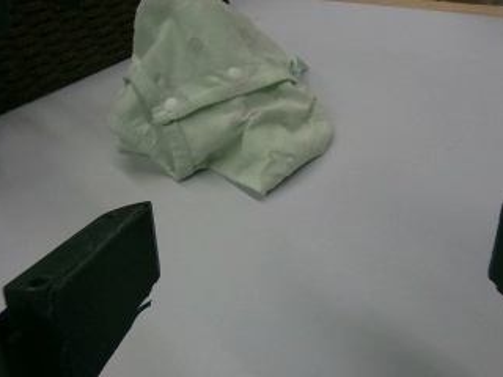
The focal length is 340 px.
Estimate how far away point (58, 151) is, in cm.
28.0
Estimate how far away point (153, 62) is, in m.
0.212
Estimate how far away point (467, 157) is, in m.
0.201
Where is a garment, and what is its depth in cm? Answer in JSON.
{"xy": [219, 102], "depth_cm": 21.3}
